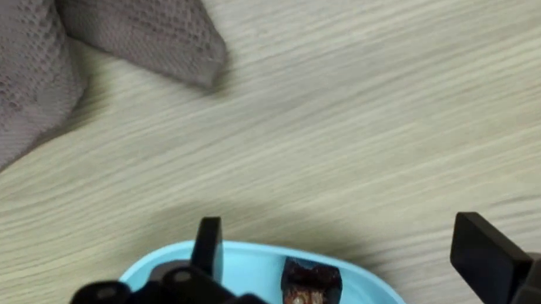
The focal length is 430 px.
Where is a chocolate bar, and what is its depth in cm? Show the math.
Position in the image: (312, 279)
Opposite edges: (281, 290), (338, 302)
Apparent span = √((338 − 281)² + (302 − 290)²) = 58 px
Actual span ≈ 3.3 cm
Distance from the camera = focal length × actual span ÷ apparent span = 430 × 3.3 ÷ 58 = 24.5 cm
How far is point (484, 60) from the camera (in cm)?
24.1
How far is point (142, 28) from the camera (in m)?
0.24
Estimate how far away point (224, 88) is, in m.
0.25
